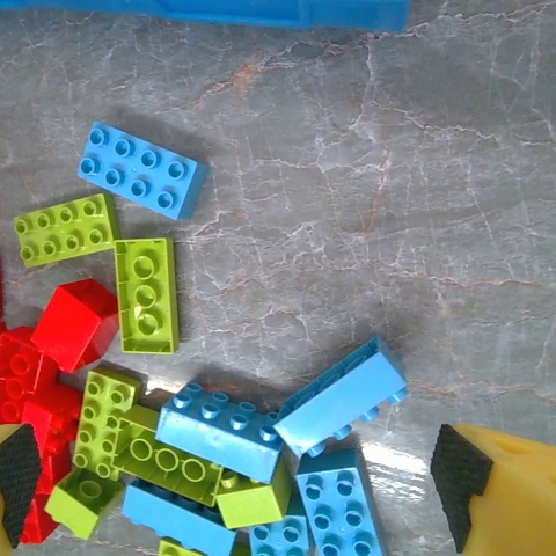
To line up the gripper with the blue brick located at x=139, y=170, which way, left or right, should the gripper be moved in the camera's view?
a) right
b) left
b) left
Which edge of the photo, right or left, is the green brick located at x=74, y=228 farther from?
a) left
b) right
b) right
